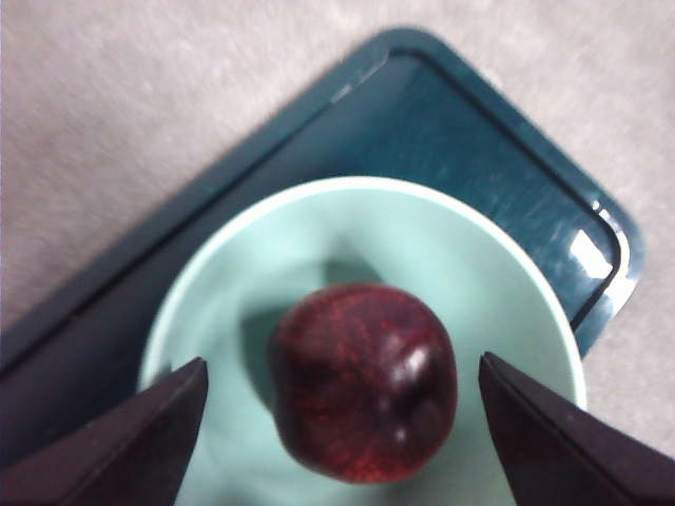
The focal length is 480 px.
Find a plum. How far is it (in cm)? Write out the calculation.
Position in the image: (365, 383)
Opposite edges: (354, 283), (373, 482)
Span in pixels = √((373 − 354)² + (482 − 283)²) = 200 px
Physical span ≈ 5.3 cm
Distance from the camera = focal length × physical span / span in pixels = 480 × 5.3 / 200 = 12.7 cm
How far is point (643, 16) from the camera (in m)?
0.268
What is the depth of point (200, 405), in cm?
11.7
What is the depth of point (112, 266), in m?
0.178
